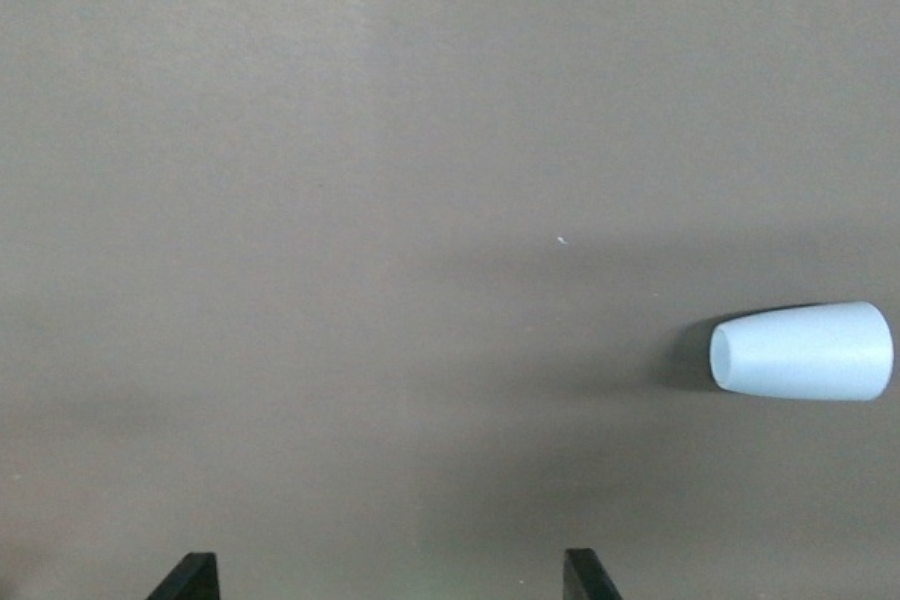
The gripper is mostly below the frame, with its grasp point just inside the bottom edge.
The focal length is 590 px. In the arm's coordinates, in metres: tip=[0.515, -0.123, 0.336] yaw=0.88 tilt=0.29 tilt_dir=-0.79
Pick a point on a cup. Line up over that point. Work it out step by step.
Cup: at (830, 351)
Spot straight below the gripper: (428, 286)
Error right in the image ≈ 0.289 m
Error up in the image ≈ -0.033 m
Image right, in the arm's axes = (cos(yaw), sin(yaw)) = (cos(0.88), sin(0.88)) = (0.637, 0.771)
Image up, in the arm's axes = (-sin(yaw), cos(yaw)) = (-0.771, 0.637)
Move = error right × image right + error up × image up = 0.289 × (0.637, 0.771) + (-0.033) × (-0.771, 0.637) = (0.210, 0.202) m
New position = tip + move = (0.515, -0.123) + (0.210, 0.202) = (0.725, 0.079) m
Distance to move = √(0.210² + 0.202²) = 0.291 m
Lined up already (within 0.02 m)? 0.291 ≥ 0.02, so no
